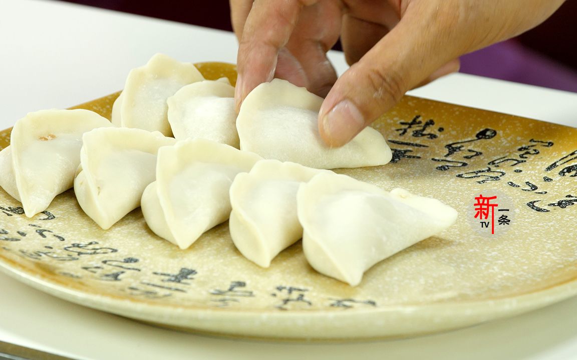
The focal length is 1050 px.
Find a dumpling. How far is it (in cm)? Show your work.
Location: (362, 223)
Edges: (303, 228), (456, 218)
Span in the image = sqrt((456 - 303)**2 + (228 - 218)**2) = 153 px
Actual span ~ 6.8 cm
Distance from the camera = focal length * actual span / span in the image = 1050 * 6.8 / 153 = 46.7 cm
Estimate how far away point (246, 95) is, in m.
0.569
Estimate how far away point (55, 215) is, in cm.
50.2
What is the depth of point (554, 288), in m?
0.425
